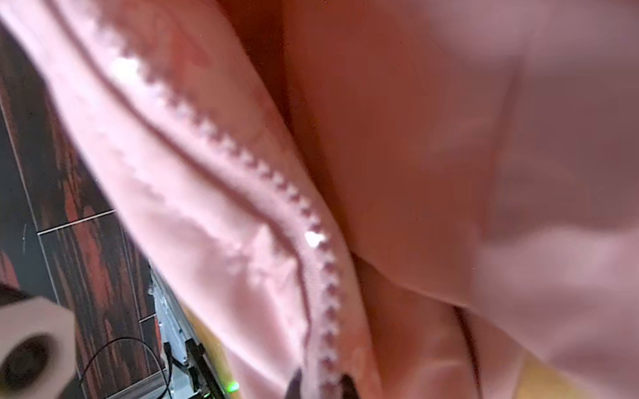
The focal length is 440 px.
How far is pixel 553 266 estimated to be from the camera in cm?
10.7

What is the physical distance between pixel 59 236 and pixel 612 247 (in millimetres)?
754

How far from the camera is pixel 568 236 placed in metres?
0.102

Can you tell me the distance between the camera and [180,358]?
671 mm

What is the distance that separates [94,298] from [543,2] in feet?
2.724

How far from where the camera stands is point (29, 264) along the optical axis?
0.678 metres

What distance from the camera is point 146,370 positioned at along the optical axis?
89.9 cm

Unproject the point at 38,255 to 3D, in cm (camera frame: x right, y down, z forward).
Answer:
(-43.2, 7.6, 68.0)

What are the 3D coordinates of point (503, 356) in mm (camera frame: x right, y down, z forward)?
(63, 50, 158)

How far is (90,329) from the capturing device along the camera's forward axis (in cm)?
78.7

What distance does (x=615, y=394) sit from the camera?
0.357 ft

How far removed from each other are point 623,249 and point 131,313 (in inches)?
33.57

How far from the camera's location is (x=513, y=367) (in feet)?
0.517

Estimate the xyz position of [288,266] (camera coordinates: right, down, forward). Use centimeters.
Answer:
(-0.7, 1.4, 10.7)

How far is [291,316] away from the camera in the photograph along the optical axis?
0.366 feet
